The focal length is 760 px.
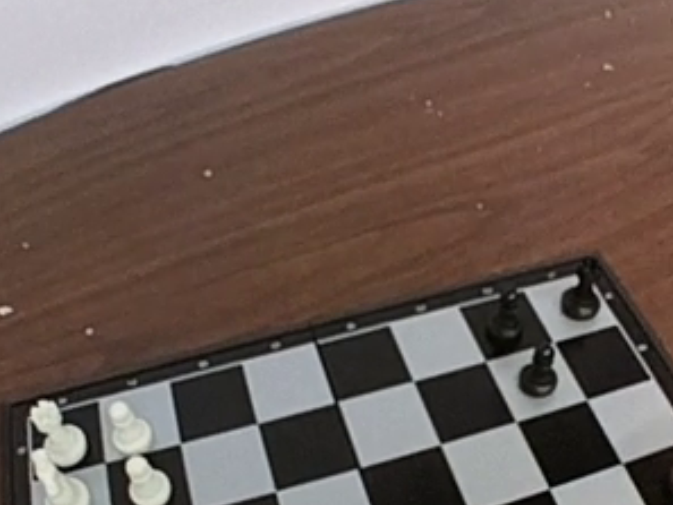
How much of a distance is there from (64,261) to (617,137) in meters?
0.33

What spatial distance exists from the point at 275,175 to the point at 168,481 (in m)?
0.20

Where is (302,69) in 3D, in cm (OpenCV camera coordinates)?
(-2.4, -12.5, 51.3)

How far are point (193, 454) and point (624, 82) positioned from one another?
1.231 ft

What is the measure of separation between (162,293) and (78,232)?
0.252 feet

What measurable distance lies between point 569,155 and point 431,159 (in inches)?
3.21

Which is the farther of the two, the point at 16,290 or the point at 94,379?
the point at 16,290

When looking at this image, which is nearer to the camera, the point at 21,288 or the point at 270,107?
the point at 21,288

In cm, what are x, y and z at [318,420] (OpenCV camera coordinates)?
(-0.7, 6.5, 29.3)

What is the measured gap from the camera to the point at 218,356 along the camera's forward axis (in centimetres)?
31.9

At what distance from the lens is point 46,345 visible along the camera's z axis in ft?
1.15

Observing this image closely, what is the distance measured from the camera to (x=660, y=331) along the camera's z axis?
1.090 ft

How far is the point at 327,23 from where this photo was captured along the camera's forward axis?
56.0 cm

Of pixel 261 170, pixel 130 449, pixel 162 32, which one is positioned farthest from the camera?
pixel 162 32

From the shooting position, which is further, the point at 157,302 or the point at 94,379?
the point at 157,302

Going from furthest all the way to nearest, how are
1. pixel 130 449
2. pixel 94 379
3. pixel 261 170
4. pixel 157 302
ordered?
pixel 261 170
pixel 157 302
pixel 94 379
pixel 130 449

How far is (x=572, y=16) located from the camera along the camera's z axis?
0.55 metres

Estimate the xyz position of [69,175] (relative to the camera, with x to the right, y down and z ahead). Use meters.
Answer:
(-0.163, -0.049, 0.447)

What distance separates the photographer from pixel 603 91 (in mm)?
477

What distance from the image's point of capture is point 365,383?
0.996 ft

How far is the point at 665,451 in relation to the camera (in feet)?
0.88

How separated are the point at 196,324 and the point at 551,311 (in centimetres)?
16.3

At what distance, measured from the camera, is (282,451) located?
28.3 centimetres
